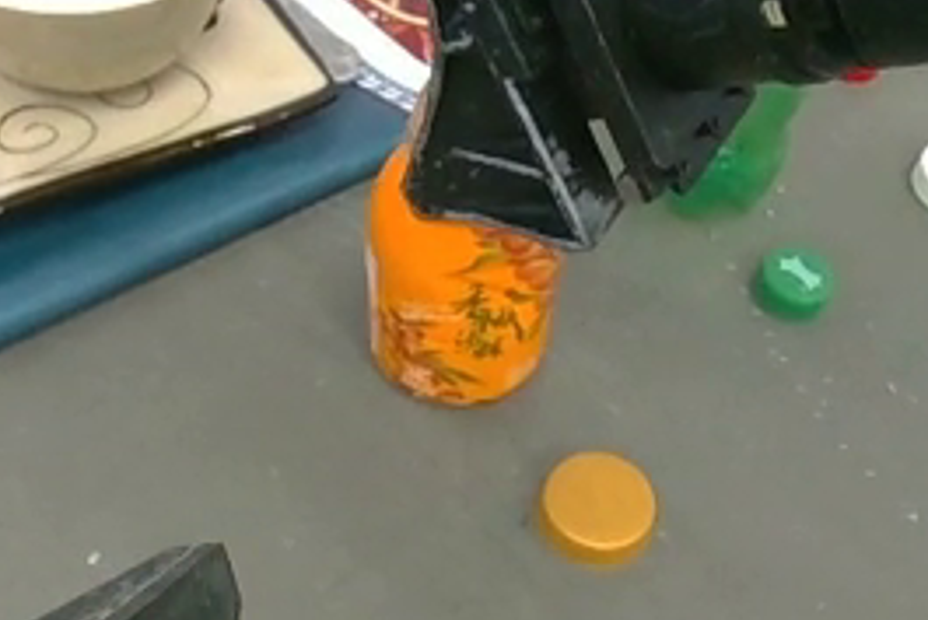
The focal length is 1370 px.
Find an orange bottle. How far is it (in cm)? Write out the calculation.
Location: (460, 292)
Edges: (369, 245), (537, 359)
Apparent size = √((537 − 369)² + (359 − 245)²) = 203 px
True size ≈ 6.9 cm
Depth = focal length × true size ÷ apparent size = 1370 × 6.9 ÷ 203 = 46.6 cm
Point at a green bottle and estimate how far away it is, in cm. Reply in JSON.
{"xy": [740, 187], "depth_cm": 55.2}
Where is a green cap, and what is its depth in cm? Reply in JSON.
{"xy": [793, 288], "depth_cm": 53.6}
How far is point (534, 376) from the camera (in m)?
0.501
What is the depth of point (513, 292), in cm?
43.9
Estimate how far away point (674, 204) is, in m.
0.560
